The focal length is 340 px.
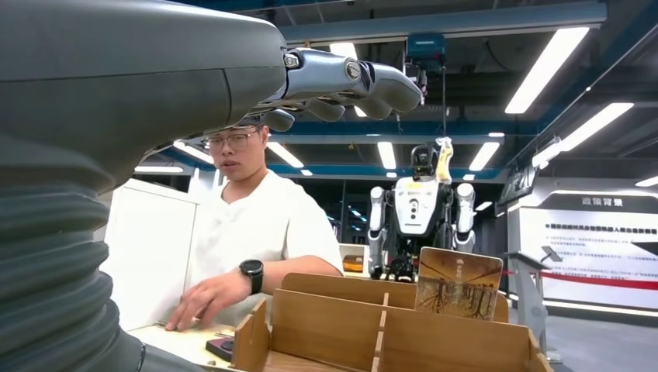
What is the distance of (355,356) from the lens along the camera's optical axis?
10.40 inches

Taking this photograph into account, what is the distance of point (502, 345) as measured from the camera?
0.748ft

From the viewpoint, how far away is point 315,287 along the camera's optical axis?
305mm

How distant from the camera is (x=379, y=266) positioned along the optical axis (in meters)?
2.28

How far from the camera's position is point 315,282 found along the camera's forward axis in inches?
12.06

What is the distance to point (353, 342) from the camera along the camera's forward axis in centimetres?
26.6

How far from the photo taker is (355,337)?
26.6 centimetres

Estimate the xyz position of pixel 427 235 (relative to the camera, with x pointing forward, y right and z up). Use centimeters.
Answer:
(206.9, 61.0, -28.5)

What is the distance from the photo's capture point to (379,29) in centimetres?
262.0

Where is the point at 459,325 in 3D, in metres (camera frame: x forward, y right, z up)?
(0.239, 0.094, -0.097)

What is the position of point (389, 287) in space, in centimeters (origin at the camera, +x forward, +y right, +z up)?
(28.8, 5.2, -8.5)

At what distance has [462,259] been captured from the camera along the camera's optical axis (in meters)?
0.23
